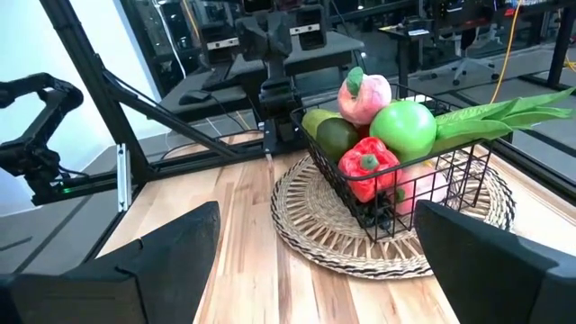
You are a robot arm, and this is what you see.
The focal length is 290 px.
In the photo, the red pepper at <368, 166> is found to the right of the gripper.
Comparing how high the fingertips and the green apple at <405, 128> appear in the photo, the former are lower.
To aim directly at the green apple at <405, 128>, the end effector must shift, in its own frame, down.
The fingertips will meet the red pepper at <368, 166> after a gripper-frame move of 7.5 centimeters right, 6.8 centimeters down and 21.7 centimeters forward.
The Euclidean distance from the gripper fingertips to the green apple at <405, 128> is 27.7 centimeters.
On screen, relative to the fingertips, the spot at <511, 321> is lower.
